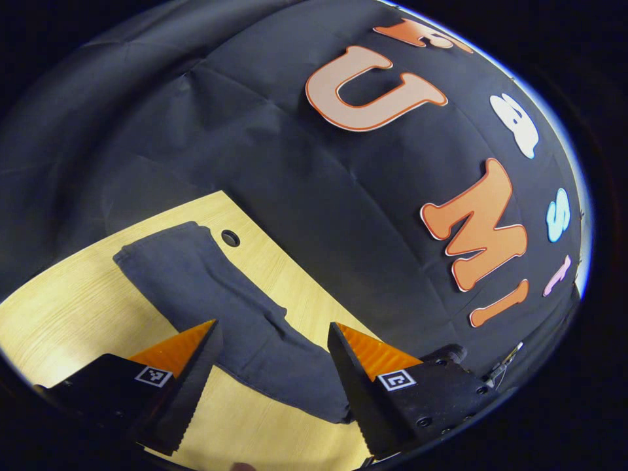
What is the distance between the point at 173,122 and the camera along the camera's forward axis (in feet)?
1.49

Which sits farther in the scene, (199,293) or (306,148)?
(306,148)

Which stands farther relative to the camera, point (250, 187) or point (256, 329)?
point (250, 187)

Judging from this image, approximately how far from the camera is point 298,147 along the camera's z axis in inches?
21.68

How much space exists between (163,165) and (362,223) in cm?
67.8

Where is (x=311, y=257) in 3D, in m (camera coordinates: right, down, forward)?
(-0.009, 0.084, 0.704)

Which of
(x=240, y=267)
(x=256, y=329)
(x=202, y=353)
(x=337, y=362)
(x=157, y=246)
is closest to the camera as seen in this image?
(x=202, y=353)

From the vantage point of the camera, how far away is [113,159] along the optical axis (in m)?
0.40

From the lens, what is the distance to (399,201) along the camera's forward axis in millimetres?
519

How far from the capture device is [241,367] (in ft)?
0.94

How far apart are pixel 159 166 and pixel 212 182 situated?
20.9 centimetres

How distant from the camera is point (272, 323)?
0.41 metres

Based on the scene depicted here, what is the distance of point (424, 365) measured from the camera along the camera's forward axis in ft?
0.23

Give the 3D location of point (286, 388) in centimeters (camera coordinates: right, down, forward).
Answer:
(-3.7, 34.7, 31.0)

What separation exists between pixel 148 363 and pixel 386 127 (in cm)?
60.0

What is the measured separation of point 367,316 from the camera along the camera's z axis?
0.76 meters

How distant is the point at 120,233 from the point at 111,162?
0.42 meters

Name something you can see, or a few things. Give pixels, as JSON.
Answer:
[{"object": "pale wooden table", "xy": [74, 307]}]
